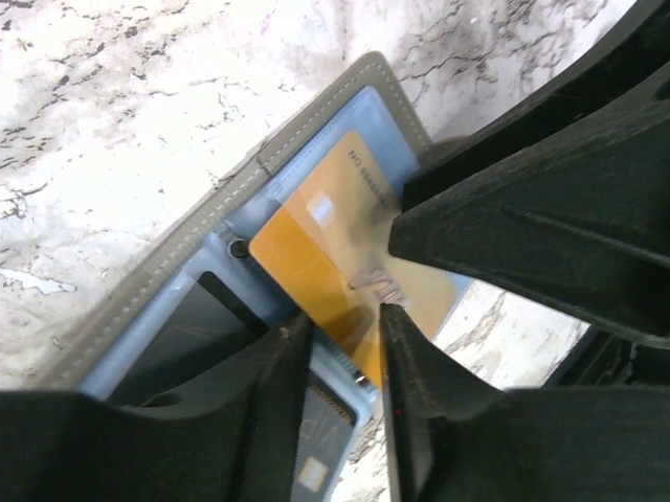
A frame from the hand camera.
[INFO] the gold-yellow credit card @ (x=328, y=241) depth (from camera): 147 millimetres
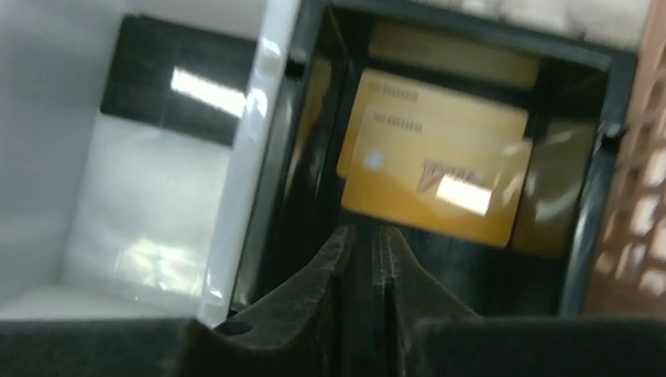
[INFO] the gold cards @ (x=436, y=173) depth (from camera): 233 millimetres
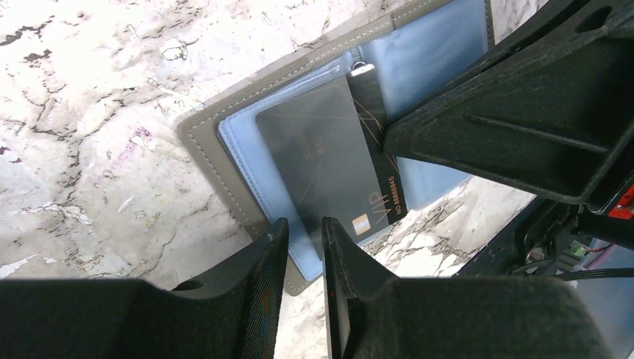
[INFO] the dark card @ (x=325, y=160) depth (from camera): 148 millimetres
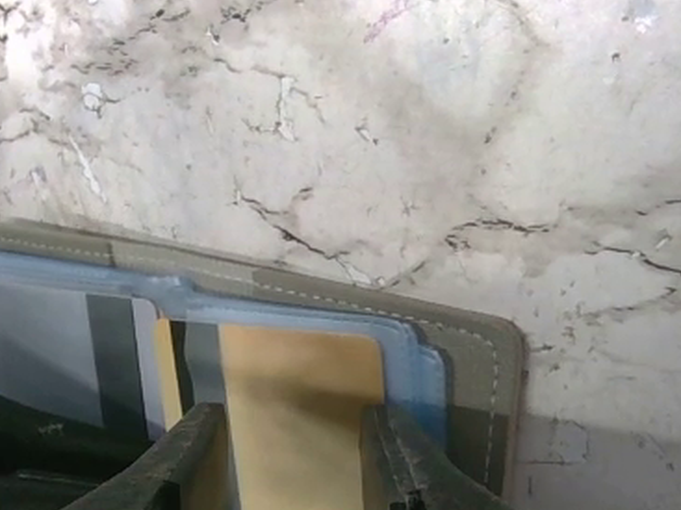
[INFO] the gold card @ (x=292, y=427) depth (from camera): 164 millimetres
